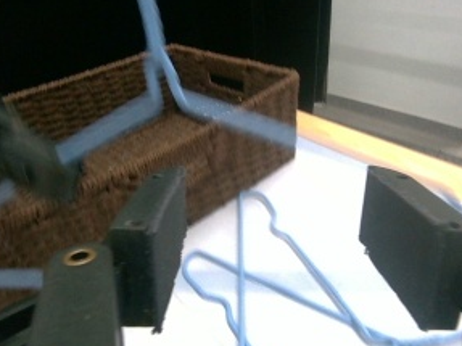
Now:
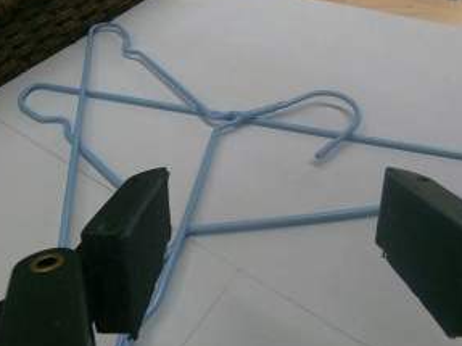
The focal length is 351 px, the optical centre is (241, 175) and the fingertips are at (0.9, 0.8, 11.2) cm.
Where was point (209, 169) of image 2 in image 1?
out of view
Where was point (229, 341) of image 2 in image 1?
out of view
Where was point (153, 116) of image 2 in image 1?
[308, 317]
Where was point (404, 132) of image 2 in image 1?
out of view
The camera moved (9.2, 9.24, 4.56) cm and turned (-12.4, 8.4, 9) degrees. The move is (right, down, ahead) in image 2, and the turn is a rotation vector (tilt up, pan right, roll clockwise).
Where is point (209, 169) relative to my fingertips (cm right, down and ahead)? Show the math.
In image 1: out of view, so can't triangulate
Depth by eye ≈ 23.0 cm
Right of the camera = (x - centre x) · depth / focal length = (209 - 241) · 23.0 / 351 = -2.1 cm
Down from the camera = (y - centre y) · depth / focal length = (169 - 175) · 23.0 / 351 = -0.4 cm
Offset = (right, down, depth) - fingertips = (-2.1, -0.4, 23.0) - (0.9, 0.8, 11.2) = (-3.0, -1.2, 11.8) cm
Between the fingers? no
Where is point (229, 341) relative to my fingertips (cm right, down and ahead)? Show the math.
In image 1: out of view, so can't triangulate
Depth by eye ≈ 15.9 cm
Right of the camera = (x - centre x) · depth / focal length = (229 - 241) · 15.9 / 351 = -0.5 cm
Down from the camera = (y - centre y) · depth / focal length = (341 - 175) · 15.9 / 351 = 7.5 cm
Offset = (right, down, depth) - fingertips = (-0.5, 7.5, 15.9) - (0.9, 0.8, 11.2) = (-1.4, 6.7, 4.7) cm
Between the fingers? no
